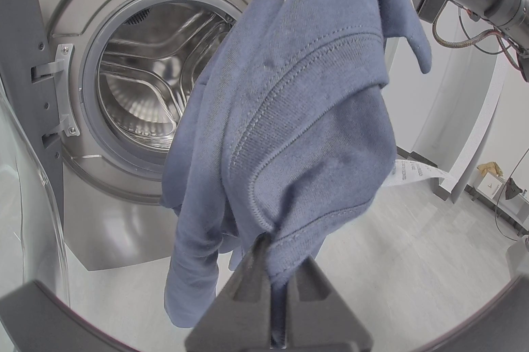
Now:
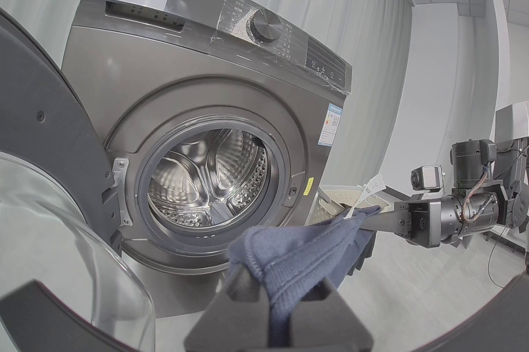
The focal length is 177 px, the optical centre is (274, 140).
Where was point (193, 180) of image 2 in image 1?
[169, 106]
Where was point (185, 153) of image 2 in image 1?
[159, 74]
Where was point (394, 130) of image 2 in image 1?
[389, 78]
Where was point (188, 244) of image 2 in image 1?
[150, 161]
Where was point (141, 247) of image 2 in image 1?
[94, 167]
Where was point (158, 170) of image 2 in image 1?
[127, 94]
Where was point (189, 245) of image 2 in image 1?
[152, 163]
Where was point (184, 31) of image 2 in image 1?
out of view
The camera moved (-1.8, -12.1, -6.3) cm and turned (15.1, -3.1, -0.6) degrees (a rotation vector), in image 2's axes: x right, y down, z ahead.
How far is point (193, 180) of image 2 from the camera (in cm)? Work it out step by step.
Same point in image 1: (169, 106)
Lens distortion: too large to triangulate
Depth ~ 59.9 cm
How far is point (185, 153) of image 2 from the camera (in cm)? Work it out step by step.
Same point in image 1: (159, 74)
Lens distortion: too large to triangulate
Depth ~ 56.0 cm
